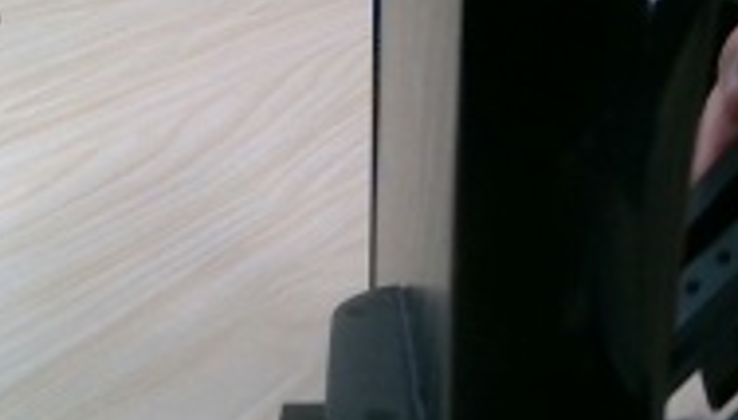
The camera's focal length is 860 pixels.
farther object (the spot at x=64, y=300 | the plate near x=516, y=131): spot at x=64, y=300
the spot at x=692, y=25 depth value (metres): 0.05
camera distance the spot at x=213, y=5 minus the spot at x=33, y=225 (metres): 0.19
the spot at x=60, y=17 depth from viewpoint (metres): 0.48
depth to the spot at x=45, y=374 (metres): 0.27
